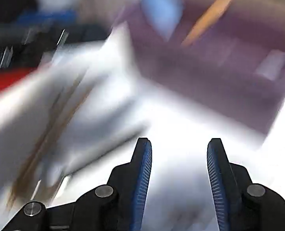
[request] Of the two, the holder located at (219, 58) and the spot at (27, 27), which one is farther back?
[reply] holder located at (219, 58)
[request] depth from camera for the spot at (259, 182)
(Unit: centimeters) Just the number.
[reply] 20.4
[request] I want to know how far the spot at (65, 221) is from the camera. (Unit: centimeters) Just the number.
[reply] 7.5
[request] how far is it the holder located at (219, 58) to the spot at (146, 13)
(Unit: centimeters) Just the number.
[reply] 12.1
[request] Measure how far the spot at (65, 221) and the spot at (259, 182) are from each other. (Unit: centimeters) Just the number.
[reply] 18.9
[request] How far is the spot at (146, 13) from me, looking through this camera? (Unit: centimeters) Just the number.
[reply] 25.3
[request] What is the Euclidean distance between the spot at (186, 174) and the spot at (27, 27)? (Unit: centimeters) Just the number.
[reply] 18.3
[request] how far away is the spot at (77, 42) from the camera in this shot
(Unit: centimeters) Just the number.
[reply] 15.2
